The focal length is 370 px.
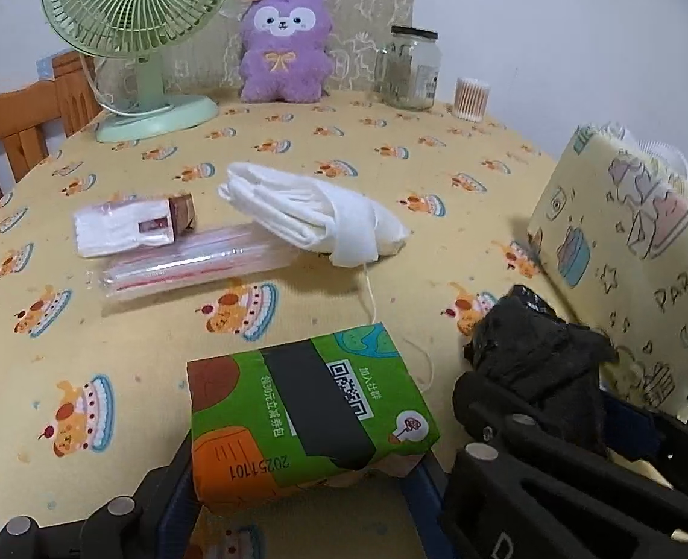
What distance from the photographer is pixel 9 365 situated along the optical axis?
12.4 centimetres

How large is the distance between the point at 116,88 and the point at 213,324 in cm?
63.0

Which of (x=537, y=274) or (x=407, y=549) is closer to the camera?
(x=407, y=549)

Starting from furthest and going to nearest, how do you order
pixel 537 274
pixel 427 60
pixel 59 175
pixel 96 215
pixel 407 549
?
pixel 427 60, pixel 59 175, pixel 537 274, pixel 96 215, pixel 407 549

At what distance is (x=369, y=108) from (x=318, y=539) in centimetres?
54.9

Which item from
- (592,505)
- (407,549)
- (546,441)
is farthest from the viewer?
(407,549)

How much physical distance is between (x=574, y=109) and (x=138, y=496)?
94.6 cm

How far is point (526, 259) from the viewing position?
23.2cm

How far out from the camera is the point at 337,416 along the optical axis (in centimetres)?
9.8

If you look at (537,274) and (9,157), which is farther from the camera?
(9,157)

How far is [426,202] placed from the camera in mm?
274

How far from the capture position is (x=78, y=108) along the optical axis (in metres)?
0.489

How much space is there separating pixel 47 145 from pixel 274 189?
2.310 ft

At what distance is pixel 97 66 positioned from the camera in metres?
0.480

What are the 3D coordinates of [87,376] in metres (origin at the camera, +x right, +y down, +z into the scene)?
(-0.109, 0.038, 0.128)

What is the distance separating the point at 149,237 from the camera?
0.490ft

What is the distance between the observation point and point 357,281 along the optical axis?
192mm

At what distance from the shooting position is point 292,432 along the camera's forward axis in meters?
0.092

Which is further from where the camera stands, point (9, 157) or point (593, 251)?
point (9, 157)

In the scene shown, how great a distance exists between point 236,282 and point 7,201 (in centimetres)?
31.4

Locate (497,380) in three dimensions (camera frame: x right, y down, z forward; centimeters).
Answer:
(5.5, 3.3, 12.0)

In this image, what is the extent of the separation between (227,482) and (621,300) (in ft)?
0.614

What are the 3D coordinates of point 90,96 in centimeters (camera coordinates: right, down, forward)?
(-42.9, -35.1, 49.1)
